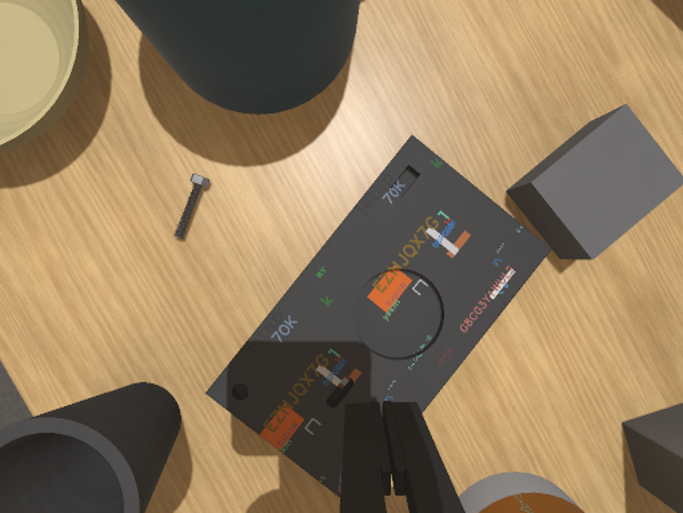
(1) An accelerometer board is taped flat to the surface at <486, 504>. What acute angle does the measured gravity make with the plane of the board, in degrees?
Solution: about 1 degree
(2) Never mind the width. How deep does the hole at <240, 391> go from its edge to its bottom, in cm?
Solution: about 0.6 cm
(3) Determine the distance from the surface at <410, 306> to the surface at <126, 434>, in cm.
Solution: about 10.2 cm
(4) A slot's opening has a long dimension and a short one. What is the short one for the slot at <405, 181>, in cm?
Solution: about 0.6 cm
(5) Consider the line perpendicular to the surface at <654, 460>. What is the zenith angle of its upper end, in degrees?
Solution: about 90 degrees
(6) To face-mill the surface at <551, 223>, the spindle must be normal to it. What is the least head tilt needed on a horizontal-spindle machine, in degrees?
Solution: about 0 degrees
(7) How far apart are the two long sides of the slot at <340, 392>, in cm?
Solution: about 0.5 cm
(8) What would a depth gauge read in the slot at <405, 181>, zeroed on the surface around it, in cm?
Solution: about 0.4 cm
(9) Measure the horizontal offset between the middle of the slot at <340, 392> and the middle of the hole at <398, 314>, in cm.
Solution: about 3.6 cm
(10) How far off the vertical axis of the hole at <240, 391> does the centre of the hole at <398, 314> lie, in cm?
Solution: about 6.5 cm
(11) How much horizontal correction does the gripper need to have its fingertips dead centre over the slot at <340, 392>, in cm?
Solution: about 1.6 cm
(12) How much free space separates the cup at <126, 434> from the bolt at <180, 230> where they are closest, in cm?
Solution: about 5.6 cm
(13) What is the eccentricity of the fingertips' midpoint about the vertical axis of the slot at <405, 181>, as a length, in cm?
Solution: about 6.6 cm
